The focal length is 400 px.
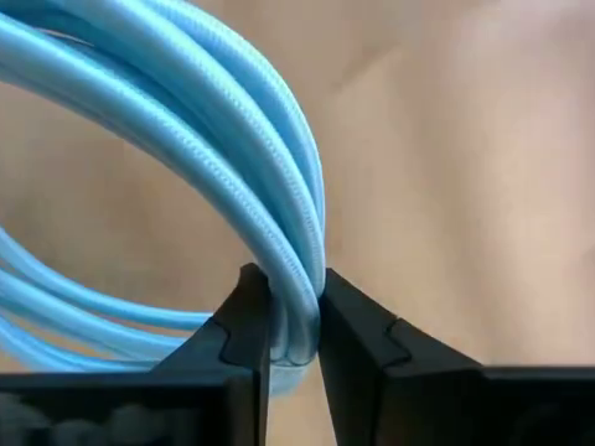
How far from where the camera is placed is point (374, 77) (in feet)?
0.539

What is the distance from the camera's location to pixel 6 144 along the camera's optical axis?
13.4 cm

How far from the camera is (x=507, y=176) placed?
189 mm

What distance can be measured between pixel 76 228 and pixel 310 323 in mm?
105

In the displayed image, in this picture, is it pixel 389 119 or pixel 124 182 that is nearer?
pixel 124 182

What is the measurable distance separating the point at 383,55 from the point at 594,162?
117 mm

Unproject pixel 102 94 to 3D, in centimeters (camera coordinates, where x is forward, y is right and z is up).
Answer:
(6.1, -3.1, 2.0)

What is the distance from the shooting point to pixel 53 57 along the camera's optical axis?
0.191 ft

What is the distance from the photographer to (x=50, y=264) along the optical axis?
14.6 cm

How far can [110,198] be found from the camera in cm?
14.7

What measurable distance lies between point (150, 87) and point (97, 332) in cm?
8.1

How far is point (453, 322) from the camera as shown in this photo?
0.197m

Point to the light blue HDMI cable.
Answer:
(114, 148)

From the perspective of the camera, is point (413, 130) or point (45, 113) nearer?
point (45, 113)

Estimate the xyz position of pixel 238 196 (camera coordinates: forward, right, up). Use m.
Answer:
(0.073, -0.011, 0.005)

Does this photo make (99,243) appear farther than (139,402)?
Yes

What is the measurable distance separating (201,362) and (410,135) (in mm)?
141

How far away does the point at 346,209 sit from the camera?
6.78 inches
